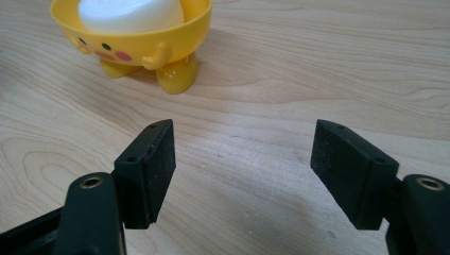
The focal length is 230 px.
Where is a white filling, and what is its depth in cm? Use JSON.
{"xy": [130, 13], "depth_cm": 13.2}
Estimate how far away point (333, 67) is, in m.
0.169
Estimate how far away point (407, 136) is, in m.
0.133
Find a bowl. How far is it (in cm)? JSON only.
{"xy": [135, 45], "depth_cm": 13.3}
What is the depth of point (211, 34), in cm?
21.2
